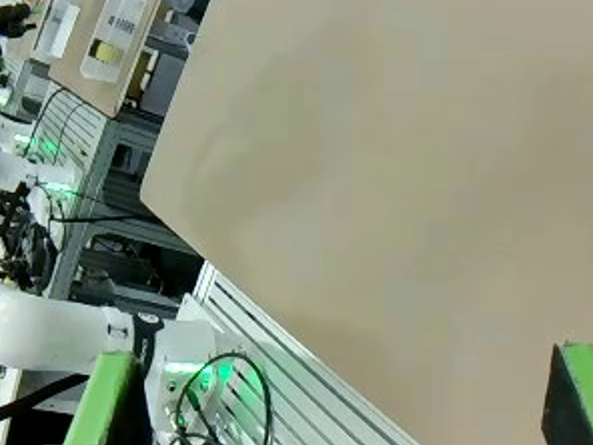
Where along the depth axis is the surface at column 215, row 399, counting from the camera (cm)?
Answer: It's 115.0 cm away.
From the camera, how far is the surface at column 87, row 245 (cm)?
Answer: I'd estimate 230.1 cm.
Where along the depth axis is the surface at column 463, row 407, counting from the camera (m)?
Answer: The camera is 0.577 m from the surface at column 463, row 407.
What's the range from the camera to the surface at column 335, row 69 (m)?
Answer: About 0.858 m.
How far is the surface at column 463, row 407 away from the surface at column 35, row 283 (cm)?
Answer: 193.0 cm or so.
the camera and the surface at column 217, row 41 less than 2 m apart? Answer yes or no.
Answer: Yes
